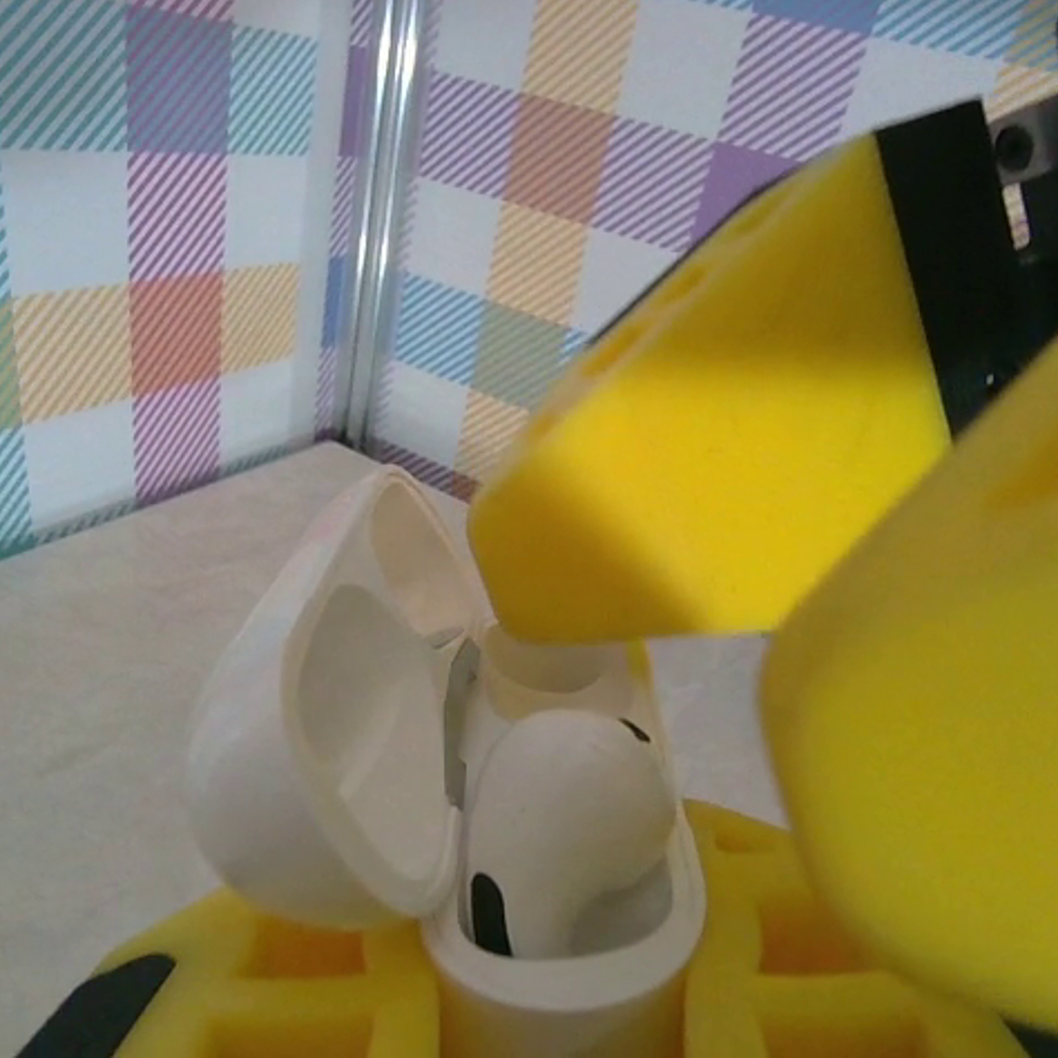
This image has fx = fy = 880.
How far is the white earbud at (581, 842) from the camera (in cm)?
6.4
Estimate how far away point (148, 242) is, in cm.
62.1
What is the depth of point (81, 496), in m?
0.649
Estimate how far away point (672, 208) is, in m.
0.702
